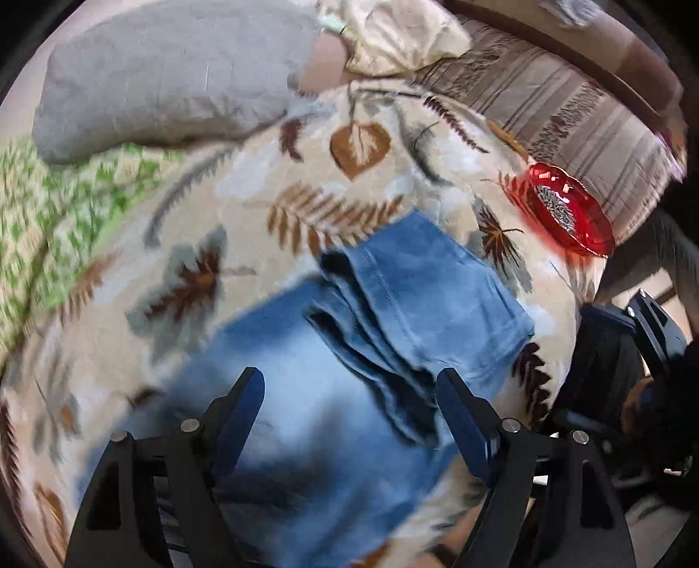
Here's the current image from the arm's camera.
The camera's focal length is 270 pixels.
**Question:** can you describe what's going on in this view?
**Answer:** a black two-fingered gripper is held over a piece of blue denim that's partly folded on a cream cover with a leaf print. there's a grey cushion and some green and white patterned fabric toward the top left, and a shiny red dish sits on the right. part of some other black equipment shows at the right edge.

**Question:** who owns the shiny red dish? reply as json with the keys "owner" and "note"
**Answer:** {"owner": null, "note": "can't tell who owns it from a photo"}

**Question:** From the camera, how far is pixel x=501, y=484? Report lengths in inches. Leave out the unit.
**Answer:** 2

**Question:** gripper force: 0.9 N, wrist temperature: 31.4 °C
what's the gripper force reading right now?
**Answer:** the gripper force is reading 0.9 N.

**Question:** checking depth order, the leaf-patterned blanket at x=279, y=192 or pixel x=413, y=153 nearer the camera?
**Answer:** leaf-patterned blanket at x=279, y=192

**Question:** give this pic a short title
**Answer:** gripper over folded denim

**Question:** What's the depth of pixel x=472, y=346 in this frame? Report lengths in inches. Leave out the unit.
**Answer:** 8

